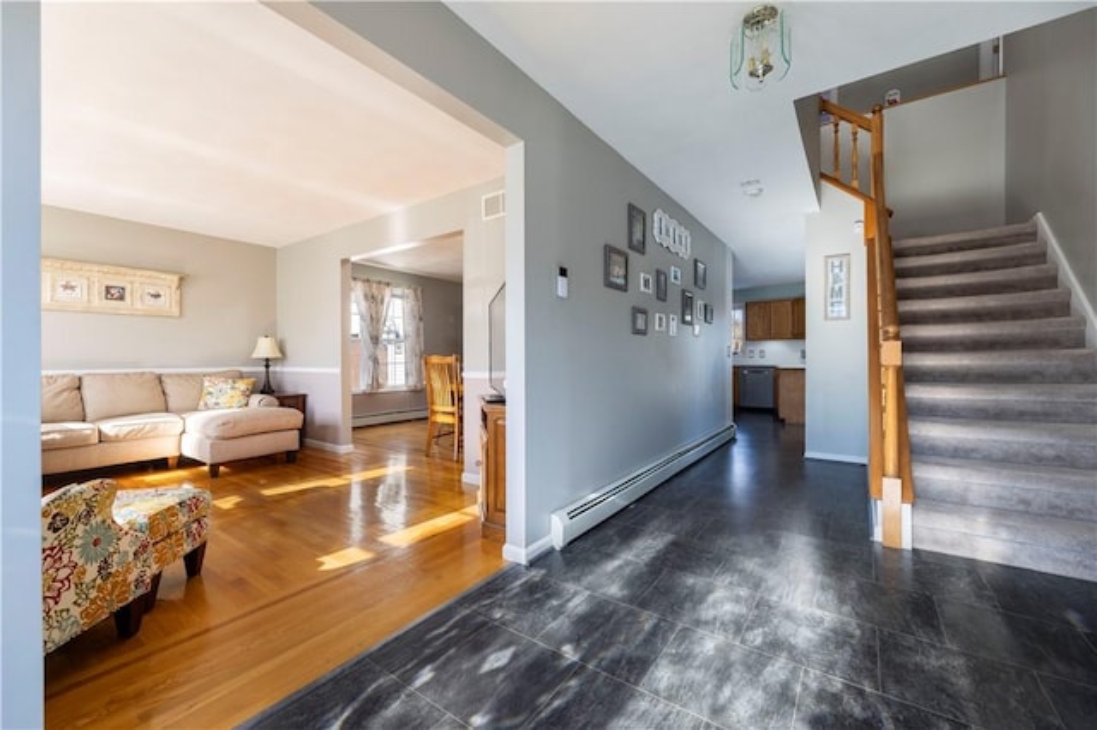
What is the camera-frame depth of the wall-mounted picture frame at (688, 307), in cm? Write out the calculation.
Edge pixels: (687, 290), (686, 325)
Actual span across the view ≈ 34.7 cm
Apparent span = sqrt((687 - 686)^2 + (325 - 290)^2) = 35 px
Focal length ≈ 450 px
Depth = focal length * actual span / apparent span = 450 * 34.7 / 35 = 446.1 cm
